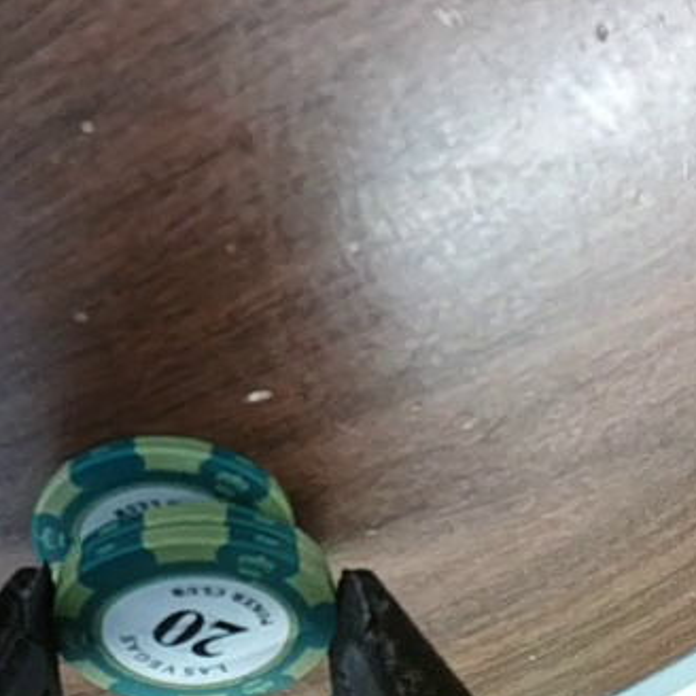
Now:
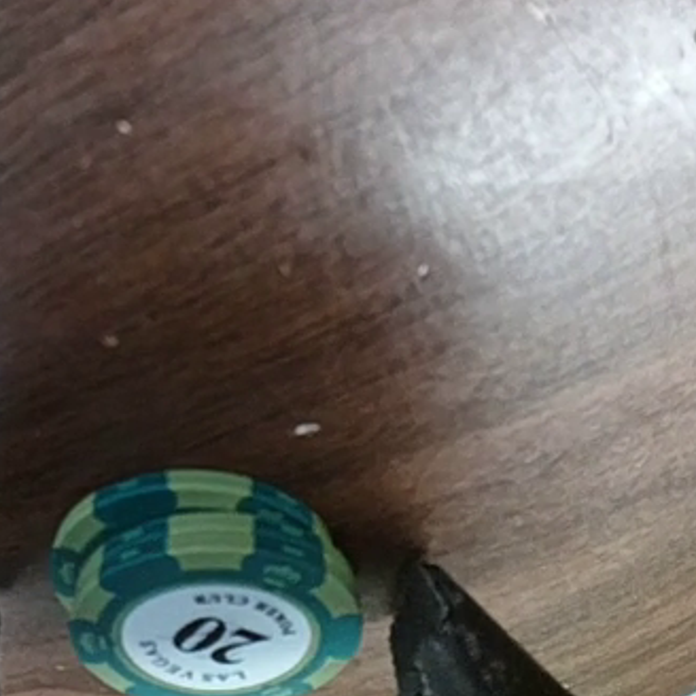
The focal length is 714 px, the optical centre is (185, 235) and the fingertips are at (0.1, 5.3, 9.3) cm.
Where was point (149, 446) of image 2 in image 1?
[119, 414]
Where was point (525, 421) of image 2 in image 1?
[461, 387]
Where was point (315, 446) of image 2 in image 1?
[267, 412]
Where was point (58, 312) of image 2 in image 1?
[34, 292]
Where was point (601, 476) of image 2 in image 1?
[541, 441]
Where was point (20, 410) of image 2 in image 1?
[2, 383]
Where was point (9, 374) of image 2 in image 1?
out of view
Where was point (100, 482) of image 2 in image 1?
[76, 449]
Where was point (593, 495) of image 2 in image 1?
[535, 460]
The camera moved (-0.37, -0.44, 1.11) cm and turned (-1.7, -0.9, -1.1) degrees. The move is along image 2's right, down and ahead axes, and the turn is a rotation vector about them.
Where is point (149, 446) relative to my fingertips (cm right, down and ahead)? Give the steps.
In image 1: (119, 414)
Lens distortion: small
Without the rotation = (119, 414) rotated by (1.7, 0.9, 1.1) degrees = (128, 390)
Shift in y = 390 − 446 = -56 px
Pixels from centre = 390 − 235 = 155 px
Depth = (focal length × move down − pixels from centre × move ahead) / shift = (714 × (-0.44) − 155 × 1.11) / (-56) = (-314.16 − 172.05) / (-56) = -486.21 / (-56) = 8.7 cm
Right of the camera = (x − centre x) × depth / focal length = (149 − 185) × 8.7 / 714 = -0.4 cm
Down from the camera = (y − centre y) × depth / focal length = (446 − 235) × 8.7 / 714 = 2.6 cm
From the fingertips = (right, down, depth) − fingertips = (-0.4, 2.6, 8.7) − (0.1, 5.3, 9.3) = (-0.5, -2.7, -0.6) cm
Between the fingers? no
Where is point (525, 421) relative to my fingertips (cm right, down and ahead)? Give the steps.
In image 1: (461, 387)
Lens distortion: too large to triangulate
Depth by eye ≈ 8.1 cm
Right of the camera ≈ 4.3 cm
Down from the camera ≈ 2.3 cm
From the fingertips = (right, down, depth) − fingertips = (4.3, 2.3, 8.1) − (0.1, 5.3, 9.3) = (4.2, -3.0, -1.2) cm
Between the fingers? no
